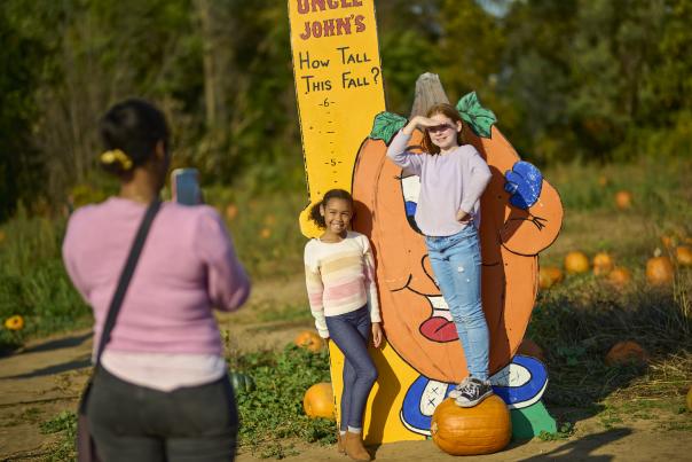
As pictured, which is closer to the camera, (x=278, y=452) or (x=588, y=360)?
(x=278, y=452)

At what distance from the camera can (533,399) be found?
5.34m

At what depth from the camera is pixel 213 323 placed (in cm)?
288

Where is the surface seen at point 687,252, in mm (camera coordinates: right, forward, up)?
(3000, 8383, -191)

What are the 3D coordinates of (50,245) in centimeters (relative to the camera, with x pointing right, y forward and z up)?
(-351, 1138, -18)

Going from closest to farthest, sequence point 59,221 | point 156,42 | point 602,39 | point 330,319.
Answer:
1. point 330,319
2. point 59,221
3. point 602,39
4. point 156,42

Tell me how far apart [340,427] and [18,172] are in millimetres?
12547

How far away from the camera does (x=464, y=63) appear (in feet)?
68.8

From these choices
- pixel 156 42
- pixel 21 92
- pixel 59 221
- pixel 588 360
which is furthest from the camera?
pixel 156 42

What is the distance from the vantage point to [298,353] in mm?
7238

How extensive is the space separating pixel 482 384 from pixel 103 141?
9.46 ft

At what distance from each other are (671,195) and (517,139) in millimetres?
8797

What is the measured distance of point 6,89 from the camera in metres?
15.7

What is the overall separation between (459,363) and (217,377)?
2.79 m

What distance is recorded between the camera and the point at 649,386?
19.8 ft

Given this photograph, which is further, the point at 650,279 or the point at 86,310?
the point at 86,310

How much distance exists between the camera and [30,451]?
5.75 metres

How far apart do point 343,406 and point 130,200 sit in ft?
8.76

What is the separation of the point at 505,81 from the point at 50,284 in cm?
1376

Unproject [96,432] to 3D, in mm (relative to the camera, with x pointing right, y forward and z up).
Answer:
(-744, 2854, -602)

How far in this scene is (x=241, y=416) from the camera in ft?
20.0

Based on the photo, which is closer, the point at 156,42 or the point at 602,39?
the point at 602,39

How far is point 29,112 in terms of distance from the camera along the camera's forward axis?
52.8 feet
